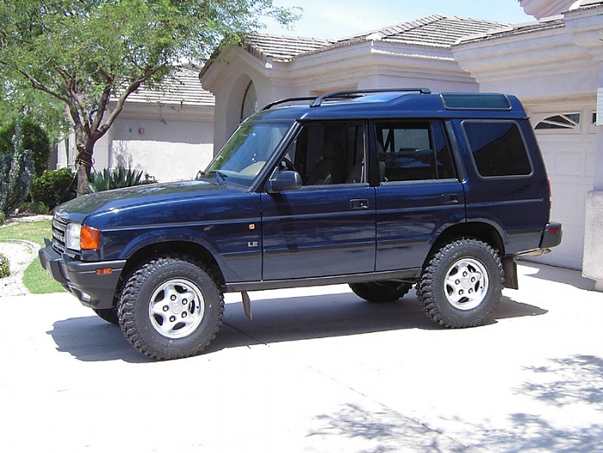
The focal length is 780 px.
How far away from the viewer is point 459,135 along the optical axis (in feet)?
25.5

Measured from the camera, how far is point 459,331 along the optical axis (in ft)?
25.5

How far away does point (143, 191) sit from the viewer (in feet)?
23.5

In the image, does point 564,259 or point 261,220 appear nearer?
point 261,220

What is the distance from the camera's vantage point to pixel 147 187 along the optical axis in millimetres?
7395

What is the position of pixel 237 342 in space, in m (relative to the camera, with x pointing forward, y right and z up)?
(7.45, -0.61, -1.10)

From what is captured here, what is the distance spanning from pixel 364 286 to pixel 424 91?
2396 millimetres

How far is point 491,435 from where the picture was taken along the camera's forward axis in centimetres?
505

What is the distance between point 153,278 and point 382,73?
305 inches

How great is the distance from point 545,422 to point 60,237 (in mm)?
4399

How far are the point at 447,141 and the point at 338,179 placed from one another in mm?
1237

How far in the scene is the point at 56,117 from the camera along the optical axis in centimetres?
3131

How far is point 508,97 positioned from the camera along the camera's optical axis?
820 centimetres

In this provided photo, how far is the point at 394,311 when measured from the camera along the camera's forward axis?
8.78 metres

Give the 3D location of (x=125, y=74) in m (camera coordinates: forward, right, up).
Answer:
(16.28, -3.66, 3.15)

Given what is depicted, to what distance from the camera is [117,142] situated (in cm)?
2317

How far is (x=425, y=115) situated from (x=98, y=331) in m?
3.89

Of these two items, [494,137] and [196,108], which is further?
[196,108]

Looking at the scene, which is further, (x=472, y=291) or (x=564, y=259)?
(x=564, y=259)

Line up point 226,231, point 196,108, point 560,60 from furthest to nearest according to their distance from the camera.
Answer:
point 196,108, point 560,60, point 226,231

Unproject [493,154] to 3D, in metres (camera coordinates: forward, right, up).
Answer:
(7.92, 1.94, 0.73)

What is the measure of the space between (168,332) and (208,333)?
34cm

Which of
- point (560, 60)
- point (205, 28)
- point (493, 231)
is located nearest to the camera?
point (493, 231)
